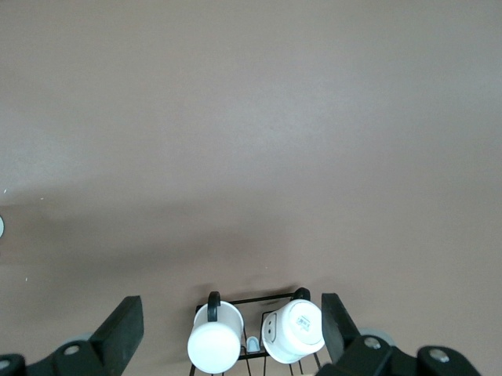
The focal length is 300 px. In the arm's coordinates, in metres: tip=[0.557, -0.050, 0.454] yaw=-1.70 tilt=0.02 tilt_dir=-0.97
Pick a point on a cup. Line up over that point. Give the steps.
Cup: at (292, 329)
Going straight down, the gripper lands at: (241, 196)
Error right in the picture ≈ 0.080 m
Error up in the picture ≈ -0.198 m
Picture right, in the arm's axes = (cos(yaw), sin(yaw)) = (cos(-1.70), sin(-1.70)) = (-0.129, -0.992)
Picture up, in the arm's axes = (-sin(yaw), cos(yaw)) = (0.992, -0.129)
Move = error right × picture right + error up × picture up = 0.080 × (-0.129, -0.992) + (-0.198) × (0.992, -0.129) = (-0.207, -0.054) m
New position = tip + move = (0.557, -0.050) + (-0.207, -0.054) = (0.350, -0.104) m
Distance to move = √((-0.207)² + (-0.054)²) = 0.214 m
Lined up before the move (within 0.02 m)? 0.214 ≥ 0.02, so no
